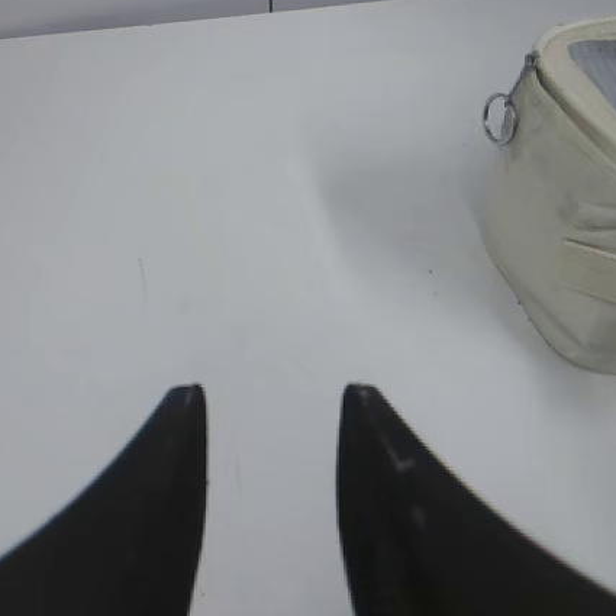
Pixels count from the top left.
> Do we move right or left to line up with the bag seen at 602,254? Answer in JSON.
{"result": "right"}
> How far forward, along the gripper's axis, is the bag seen at 602,254 from the tips of the jaws in mm? Answer in JSON.
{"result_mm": 218}
